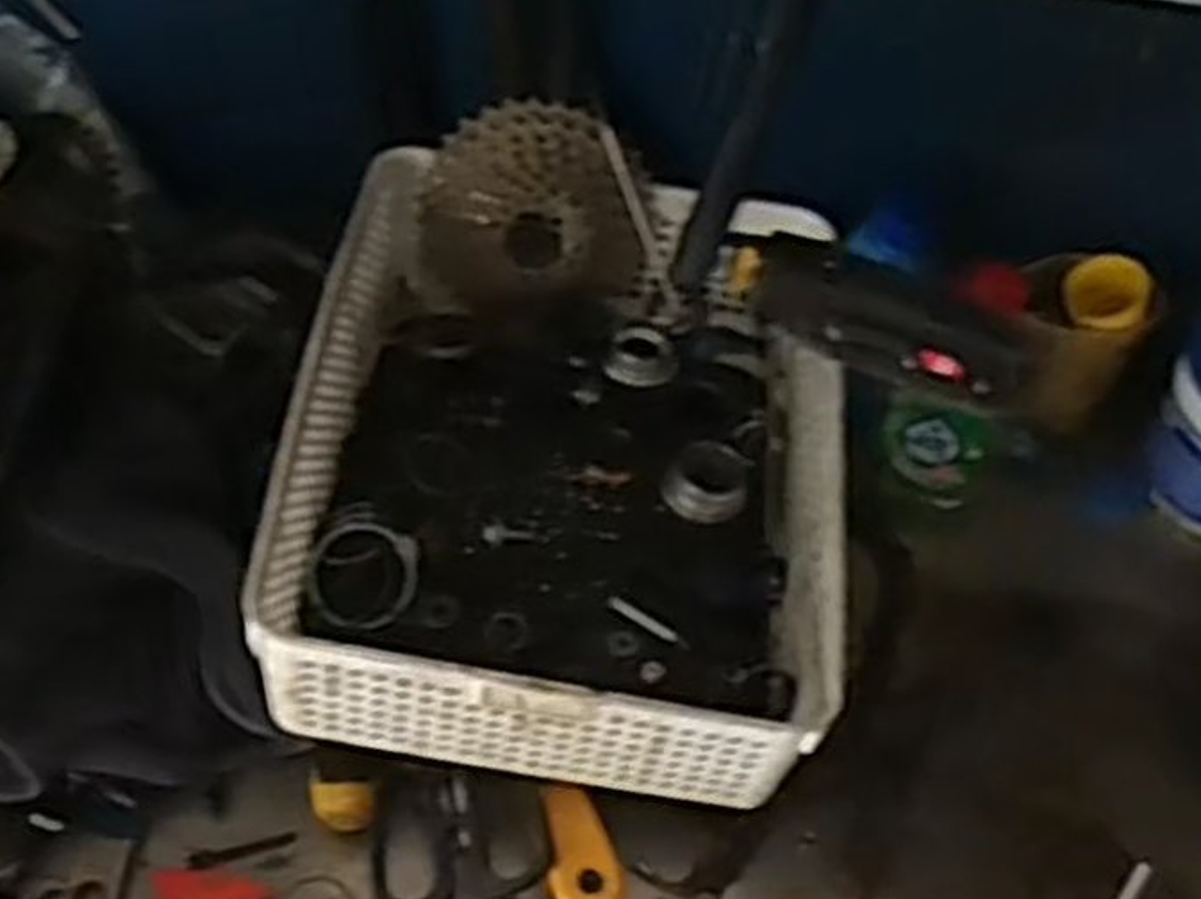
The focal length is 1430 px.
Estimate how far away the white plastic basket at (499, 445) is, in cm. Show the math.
Edges: (431, 153), (435, 764)
Real span ≈ 29.7 cm
Span in the image = sqrt((435 - 431)^2 + (764 - 153)^2) = 611 px
Distance = focal length * real span / span in the image = 1430 * 29.7 / 611 = 69.5 cm
